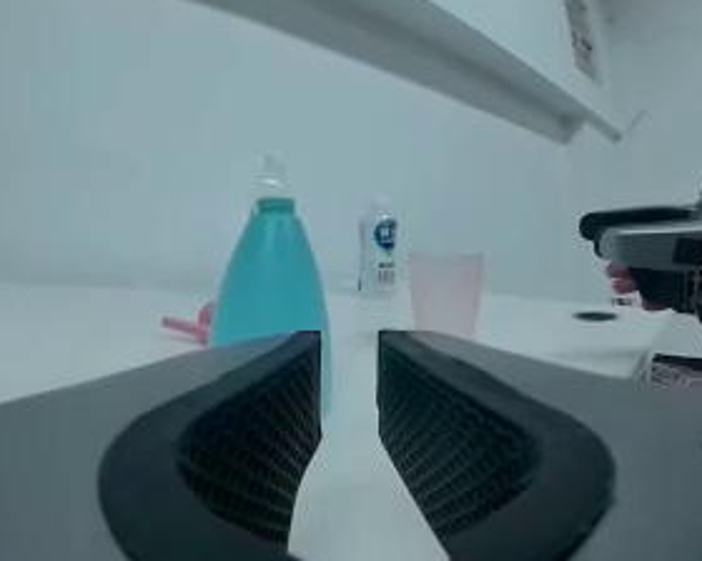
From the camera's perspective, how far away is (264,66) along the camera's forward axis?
2.231ft

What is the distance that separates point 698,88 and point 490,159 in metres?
1.740

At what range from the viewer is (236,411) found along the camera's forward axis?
0.090 metres

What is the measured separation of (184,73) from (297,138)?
0.271 m

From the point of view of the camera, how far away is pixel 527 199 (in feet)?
4.705

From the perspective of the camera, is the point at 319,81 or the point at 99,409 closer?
the point at 99,409

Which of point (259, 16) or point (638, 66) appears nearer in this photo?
point (259, 16)

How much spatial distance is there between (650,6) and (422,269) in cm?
282.2

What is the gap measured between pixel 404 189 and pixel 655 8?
2.406m

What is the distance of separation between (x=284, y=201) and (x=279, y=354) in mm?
151

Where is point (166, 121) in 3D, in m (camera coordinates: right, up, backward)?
(-0.333, 0.265, -0.590)

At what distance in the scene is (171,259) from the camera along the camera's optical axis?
64.4 centimetres

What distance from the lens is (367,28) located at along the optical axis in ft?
2.717

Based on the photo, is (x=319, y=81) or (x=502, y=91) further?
(x=502, y=91)

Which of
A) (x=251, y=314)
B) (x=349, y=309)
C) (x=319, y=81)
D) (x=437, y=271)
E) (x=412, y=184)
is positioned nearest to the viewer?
(x=251, y=314)

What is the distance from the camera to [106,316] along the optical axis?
1.354ft

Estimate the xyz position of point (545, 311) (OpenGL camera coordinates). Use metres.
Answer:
(0.286, -0.059, -0.548)

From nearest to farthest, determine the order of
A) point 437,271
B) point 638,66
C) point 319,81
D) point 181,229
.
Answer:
point 437,271 < point 181,229 < point 319,81 < point 638,66

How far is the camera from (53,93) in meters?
0.465

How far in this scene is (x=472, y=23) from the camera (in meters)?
0.882

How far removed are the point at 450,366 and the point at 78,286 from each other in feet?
2.069

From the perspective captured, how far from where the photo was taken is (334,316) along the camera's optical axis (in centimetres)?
52.7

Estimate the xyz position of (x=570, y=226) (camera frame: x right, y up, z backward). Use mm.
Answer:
(1096, 214, -1748)
